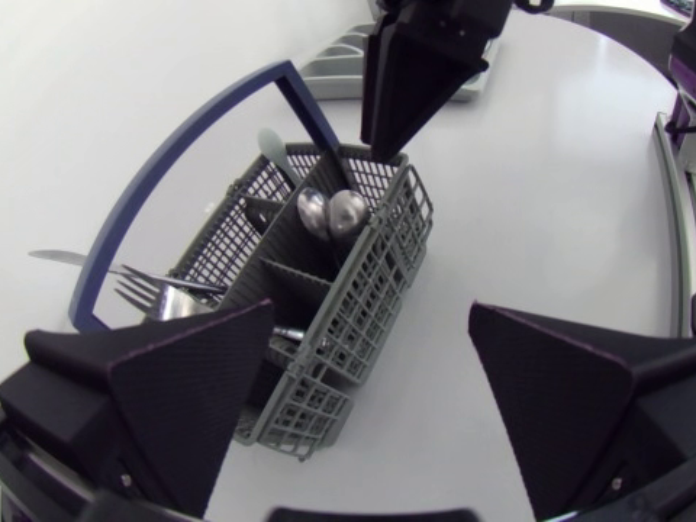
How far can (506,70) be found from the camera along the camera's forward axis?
1.454ft

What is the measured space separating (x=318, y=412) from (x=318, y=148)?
7.96 inches

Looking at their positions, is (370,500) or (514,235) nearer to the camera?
(370,500)

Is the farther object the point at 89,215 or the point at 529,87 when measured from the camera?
the point at 89,215

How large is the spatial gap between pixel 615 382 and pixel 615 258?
28.6cm

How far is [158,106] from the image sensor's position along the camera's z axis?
0.588 m

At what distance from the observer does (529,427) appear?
2.61 inches

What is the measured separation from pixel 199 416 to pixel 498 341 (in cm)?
8.1

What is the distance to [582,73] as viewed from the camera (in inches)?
15.18

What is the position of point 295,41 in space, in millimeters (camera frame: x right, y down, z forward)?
(-176, -667, 837)

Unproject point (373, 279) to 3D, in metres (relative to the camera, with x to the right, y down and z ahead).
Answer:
(0.017, 0.012, 0.218)

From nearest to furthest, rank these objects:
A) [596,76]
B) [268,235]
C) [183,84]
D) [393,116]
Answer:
1. [393,116]
2. [268,235]
3. [596,76]
4. [183,84]

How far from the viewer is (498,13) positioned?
90 mm

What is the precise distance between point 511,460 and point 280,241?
0.799ft

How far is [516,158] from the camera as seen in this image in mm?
338

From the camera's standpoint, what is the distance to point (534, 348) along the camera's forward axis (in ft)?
0.222

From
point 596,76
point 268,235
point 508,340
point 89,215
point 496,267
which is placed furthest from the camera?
point 89,215

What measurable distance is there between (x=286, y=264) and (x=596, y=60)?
64.7 cm

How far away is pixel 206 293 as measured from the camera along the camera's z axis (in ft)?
0.833

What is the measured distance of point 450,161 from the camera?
14.58 inches

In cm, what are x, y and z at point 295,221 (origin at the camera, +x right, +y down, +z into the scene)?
(-4.1, -3.0, 25.0)

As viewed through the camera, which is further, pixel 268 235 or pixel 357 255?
pixel 268 235

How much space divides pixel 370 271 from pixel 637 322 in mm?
241
